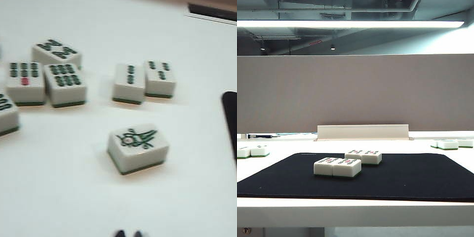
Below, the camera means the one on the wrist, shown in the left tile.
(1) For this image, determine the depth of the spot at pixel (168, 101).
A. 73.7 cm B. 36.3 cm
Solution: B
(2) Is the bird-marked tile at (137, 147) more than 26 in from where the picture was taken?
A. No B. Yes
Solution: A
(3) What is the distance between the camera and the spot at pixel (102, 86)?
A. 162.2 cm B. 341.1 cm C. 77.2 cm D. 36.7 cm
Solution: D
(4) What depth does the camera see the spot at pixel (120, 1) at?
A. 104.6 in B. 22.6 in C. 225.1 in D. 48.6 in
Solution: B
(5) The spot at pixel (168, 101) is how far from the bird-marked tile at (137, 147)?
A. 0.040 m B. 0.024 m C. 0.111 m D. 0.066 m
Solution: C
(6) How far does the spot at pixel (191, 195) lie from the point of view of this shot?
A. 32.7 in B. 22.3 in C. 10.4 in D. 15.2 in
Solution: C
